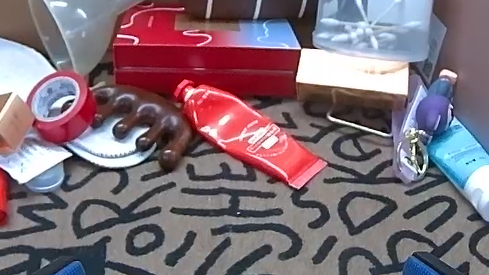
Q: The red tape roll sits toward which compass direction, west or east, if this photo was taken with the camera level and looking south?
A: east
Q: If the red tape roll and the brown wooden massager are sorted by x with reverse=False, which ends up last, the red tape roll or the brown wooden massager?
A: the brown wooden massager
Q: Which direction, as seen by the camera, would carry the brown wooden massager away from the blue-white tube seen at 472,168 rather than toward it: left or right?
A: left
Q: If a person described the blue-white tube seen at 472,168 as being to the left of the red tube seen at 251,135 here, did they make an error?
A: yes
